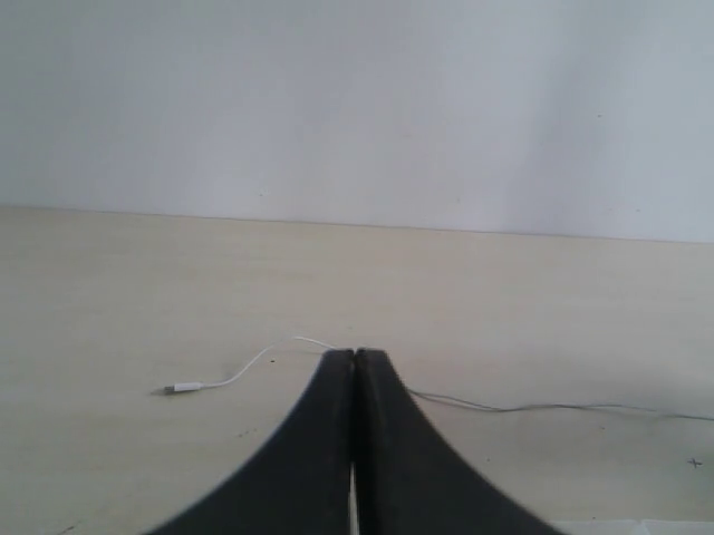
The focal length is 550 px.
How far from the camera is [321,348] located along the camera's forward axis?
479mm

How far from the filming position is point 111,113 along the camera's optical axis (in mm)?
645

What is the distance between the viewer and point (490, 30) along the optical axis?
626mm

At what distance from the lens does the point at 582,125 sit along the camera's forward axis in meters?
0.69

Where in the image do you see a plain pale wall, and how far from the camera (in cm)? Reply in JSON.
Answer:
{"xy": [357, 112], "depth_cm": 66.0}

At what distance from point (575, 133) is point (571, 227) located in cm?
13.4

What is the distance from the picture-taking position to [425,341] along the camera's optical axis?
500 millimetres

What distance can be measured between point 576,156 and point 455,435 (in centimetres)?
44.7

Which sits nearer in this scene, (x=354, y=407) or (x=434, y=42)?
(x=354, y=407)

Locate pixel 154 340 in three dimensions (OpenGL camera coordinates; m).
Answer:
(-0.171, -0.084, -0.471)

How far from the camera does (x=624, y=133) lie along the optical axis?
695 mm

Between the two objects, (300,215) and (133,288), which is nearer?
(133,288)

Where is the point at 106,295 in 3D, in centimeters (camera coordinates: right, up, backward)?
(-23.8, -5.1, -52.9)

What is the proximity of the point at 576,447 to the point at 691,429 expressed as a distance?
10.2cm

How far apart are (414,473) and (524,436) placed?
14.50 inches

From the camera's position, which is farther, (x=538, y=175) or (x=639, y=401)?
(x=538, y=175)

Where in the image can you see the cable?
[507, 410]

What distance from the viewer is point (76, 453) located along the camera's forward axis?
1.179 feet

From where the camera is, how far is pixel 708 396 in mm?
462
